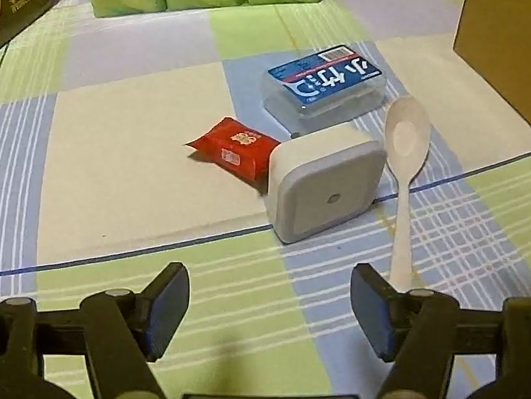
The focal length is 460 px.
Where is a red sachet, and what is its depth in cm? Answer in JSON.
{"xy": [234, 146], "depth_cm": 28.3}
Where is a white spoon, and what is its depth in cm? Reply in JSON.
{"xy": [404, 175], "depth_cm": 29.5}
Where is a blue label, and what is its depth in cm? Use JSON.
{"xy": [325, 93], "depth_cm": 30.7}
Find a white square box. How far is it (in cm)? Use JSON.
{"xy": [325, 182], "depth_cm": 23.2}
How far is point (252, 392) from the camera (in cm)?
19.9
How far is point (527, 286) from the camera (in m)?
0.24
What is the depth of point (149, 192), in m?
0.28
